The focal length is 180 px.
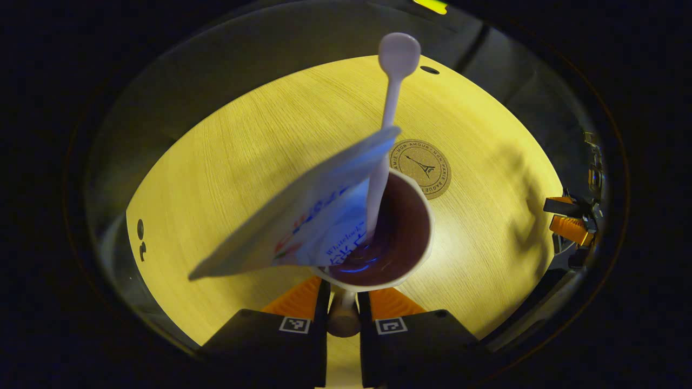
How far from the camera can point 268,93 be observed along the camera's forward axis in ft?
0.845

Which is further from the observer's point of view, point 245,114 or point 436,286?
point 245,114

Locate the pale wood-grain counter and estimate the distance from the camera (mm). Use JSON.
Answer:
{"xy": [243, 162], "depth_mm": 216}

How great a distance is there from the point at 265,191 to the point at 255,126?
13.6 cm

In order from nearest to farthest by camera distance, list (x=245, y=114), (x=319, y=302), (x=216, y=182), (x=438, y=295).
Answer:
1. (x=319, y=302)
2. (x=438, y=295)
3. (x=216, y=182)
4. (x=245, y=114)

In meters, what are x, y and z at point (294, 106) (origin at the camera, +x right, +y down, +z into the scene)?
(-0.085, -0.179, 0.244)

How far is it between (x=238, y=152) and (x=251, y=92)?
188 millimetres

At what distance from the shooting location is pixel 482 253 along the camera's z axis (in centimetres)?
18.0

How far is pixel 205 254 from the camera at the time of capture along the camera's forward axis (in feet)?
0.588

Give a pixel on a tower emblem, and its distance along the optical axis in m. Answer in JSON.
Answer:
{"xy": [423, 166], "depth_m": 0.214}

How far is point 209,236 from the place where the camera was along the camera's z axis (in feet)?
0.612

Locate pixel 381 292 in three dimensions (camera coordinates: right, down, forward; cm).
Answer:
(2.5, 7.4, 10.3)

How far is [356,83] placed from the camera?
0.262m

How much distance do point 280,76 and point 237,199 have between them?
310 millimetres

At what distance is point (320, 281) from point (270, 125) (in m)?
0.256

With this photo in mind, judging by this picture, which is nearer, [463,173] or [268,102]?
[463,173]

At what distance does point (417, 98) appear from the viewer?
0.833 feet

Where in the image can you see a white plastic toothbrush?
[390, 102]

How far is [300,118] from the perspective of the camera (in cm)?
23.6

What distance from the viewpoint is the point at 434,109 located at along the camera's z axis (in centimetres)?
24.7
